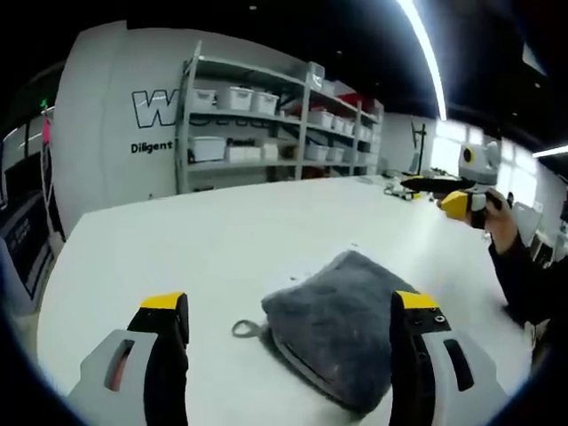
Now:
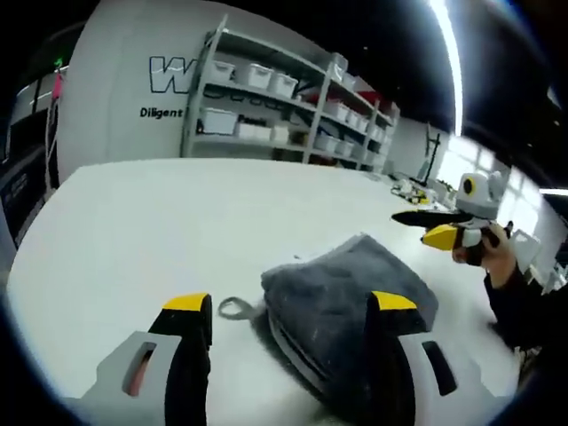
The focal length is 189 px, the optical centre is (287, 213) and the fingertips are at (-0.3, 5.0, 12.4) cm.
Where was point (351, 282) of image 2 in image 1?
[335, 296]
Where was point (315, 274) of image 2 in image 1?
[304, 295]
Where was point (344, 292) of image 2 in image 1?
[328, 306]
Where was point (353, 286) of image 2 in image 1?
[339, 298]
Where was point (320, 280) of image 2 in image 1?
[308, 299]
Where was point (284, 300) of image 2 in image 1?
[279, 317]
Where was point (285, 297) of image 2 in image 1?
[279, 315]
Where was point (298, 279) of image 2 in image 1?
[290, 301]
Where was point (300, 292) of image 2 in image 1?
[291, 311]
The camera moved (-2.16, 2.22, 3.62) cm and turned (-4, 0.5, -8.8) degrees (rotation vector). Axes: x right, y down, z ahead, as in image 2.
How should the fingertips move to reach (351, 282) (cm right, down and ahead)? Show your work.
Match in image 1: (335, 296)
Lens distortion: too large to triangulate
Estimated depth ≈ 16.4 cm
Right of the camera ≈ 6.1 cm
Down from the camera ≈ 6.6 cm
From the fingertips = (right, down, depth) − fingertips = (6.1, 6.6, 16.4) − (-0.3, 5.0, 12.4) = (6.4, 1.6, 4.0) cm
Would closing now pinch that exact spot? no
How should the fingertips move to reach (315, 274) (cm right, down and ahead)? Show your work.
Match in image 1: (304, 295)
Lens distortion: too large to triangulate
Estimated depth ≈ 16.3 cm
Right of the camera ≈ 2.5 cm
Down from the camera ≈ 5.6 cm
From the fingertips = (right, down, depth) − fingertips = (2.5, 5.6, 16.3) − (-0.3, 5.0, 12.4) = (2.8, 0.6, 3.9) cm
Would closing now pinch that exact spot? no
